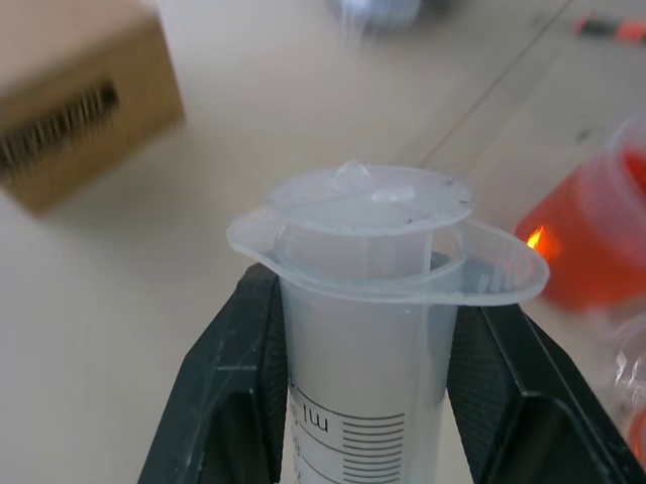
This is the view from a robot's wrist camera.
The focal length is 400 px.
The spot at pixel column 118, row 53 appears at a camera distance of 24 centimetres.
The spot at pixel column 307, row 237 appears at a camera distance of 8 centimetres.
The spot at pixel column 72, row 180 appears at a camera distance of 27 centimetres.
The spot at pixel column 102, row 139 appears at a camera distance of 27 centimetres.
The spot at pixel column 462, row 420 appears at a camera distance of 8 centimetres.
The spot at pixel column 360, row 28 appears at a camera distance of 41 centimetres.
